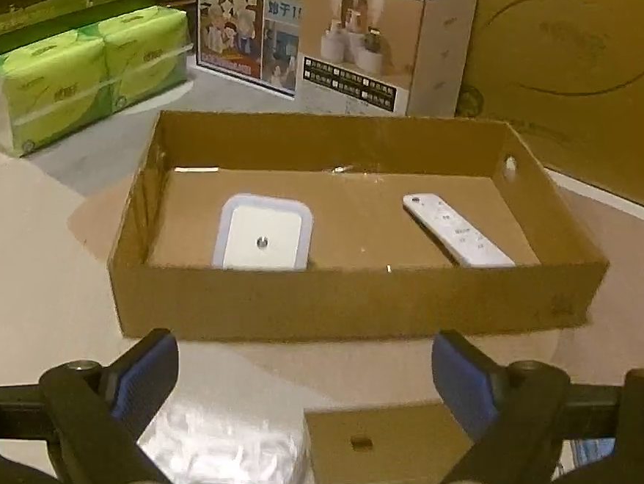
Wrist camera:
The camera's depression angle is 39 deg.
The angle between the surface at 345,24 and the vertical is 1 deg.
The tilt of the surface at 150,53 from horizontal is 88 deg.
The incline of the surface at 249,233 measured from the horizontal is 35 deg.
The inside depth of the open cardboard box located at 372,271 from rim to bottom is 6 centimeters.
